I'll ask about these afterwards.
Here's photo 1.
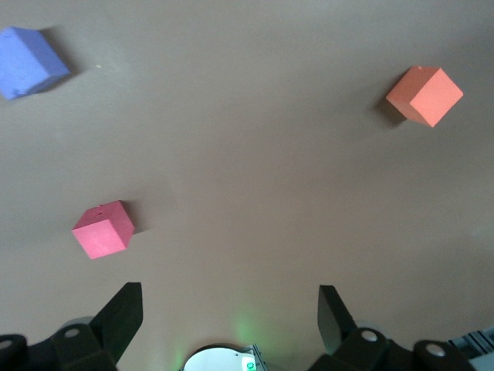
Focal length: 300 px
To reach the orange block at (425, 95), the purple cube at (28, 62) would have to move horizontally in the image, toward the right.
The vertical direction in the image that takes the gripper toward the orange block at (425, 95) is up.
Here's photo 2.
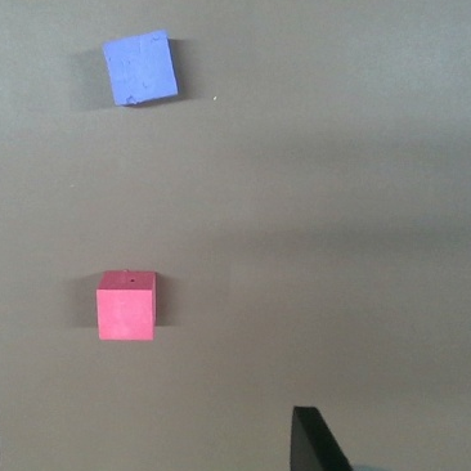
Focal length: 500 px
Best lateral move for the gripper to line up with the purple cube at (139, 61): left.
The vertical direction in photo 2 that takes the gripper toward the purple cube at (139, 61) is up.
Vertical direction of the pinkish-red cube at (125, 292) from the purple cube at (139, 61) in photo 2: down
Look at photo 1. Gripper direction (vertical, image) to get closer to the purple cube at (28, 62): up.
